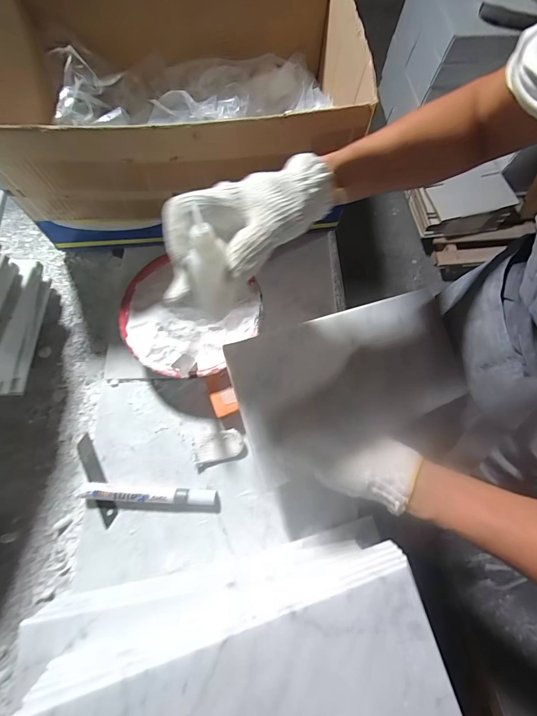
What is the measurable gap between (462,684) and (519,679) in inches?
3.43

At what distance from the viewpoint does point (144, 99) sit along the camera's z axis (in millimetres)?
527

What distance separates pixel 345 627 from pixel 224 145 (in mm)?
433

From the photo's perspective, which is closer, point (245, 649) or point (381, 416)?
point (245, 649)

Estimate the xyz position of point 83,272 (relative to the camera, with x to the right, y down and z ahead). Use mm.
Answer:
(-269, -133, 493)

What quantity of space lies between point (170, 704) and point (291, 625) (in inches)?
3.81

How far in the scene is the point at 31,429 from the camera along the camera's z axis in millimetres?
437

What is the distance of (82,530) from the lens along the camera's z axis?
40.6 cm

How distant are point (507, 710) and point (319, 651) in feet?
1.46

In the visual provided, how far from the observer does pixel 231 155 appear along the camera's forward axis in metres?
0.33

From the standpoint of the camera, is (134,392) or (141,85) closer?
(134,392)

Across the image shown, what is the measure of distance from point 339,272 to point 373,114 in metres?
0.24

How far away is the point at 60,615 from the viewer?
1.110ft

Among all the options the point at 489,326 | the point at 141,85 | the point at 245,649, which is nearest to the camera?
the point at 245,649

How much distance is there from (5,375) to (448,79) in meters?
1.50

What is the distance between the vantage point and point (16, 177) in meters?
0.34

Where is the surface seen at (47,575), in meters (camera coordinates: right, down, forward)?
(-0.233, 0.221, 0.401)

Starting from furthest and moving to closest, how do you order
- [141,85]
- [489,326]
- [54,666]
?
[141,85] → [489,326] → [54,666]

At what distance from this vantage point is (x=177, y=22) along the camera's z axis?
42.4cm

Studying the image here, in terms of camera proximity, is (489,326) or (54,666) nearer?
(54,666)

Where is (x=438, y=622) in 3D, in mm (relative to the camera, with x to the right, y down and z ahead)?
(243, 365, 526)

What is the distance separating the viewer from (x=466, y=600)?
0.54 metres

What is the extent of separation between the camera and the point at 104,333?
465 mm
